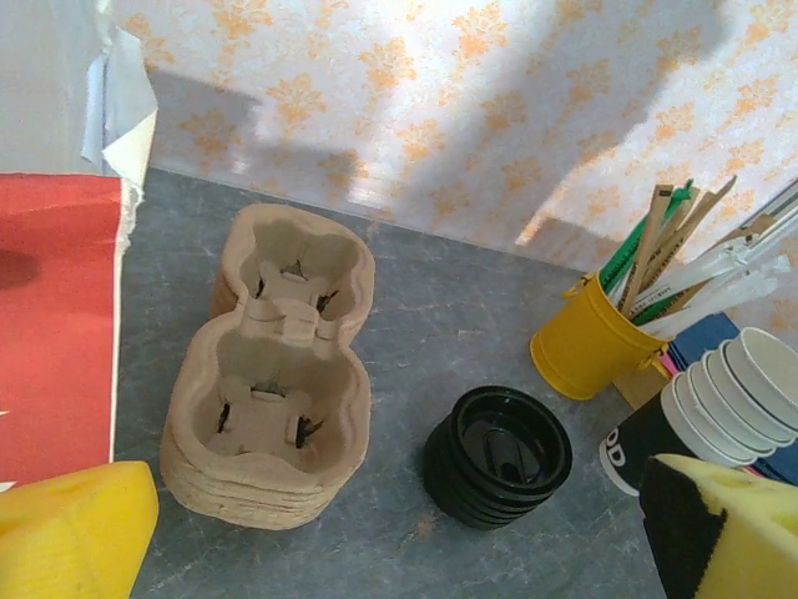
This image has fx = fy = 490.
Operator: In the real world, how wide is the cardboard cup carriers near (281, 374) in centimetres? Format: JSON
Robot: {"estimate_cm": 10.7}
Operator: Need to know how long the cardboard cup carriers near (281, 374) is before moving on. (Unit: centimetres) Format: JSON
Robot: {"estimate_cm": 21.9}
